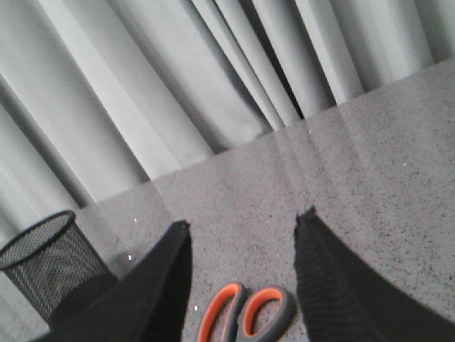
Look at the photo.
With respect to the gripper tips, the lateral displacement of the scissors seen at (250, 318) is five millimetres to the right.
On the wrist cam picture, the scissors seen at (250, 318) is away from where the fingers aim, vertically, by one hundred sixty-seven millimetres down.
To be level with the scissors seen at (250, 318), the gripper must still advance one hundred forty-one millimetres.
